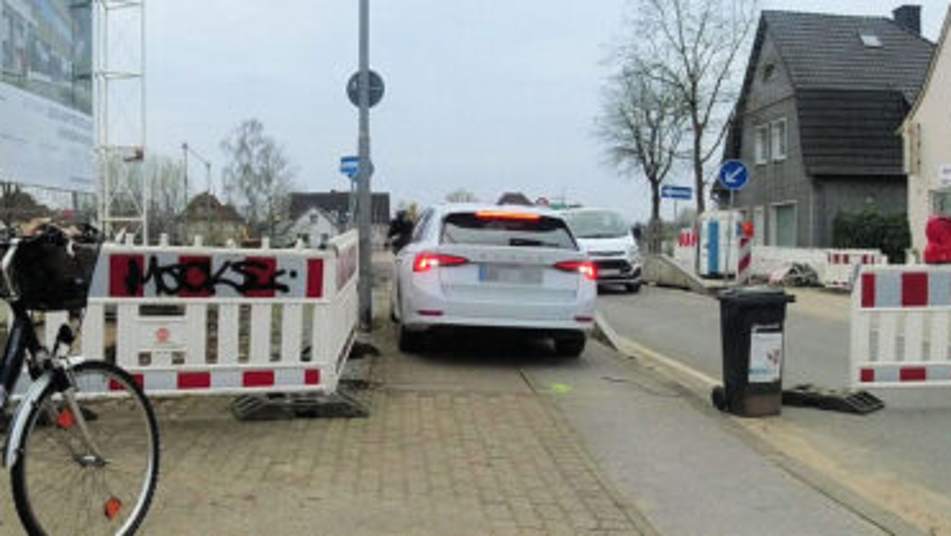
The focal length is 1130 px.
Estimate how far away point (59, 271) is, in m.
4.109
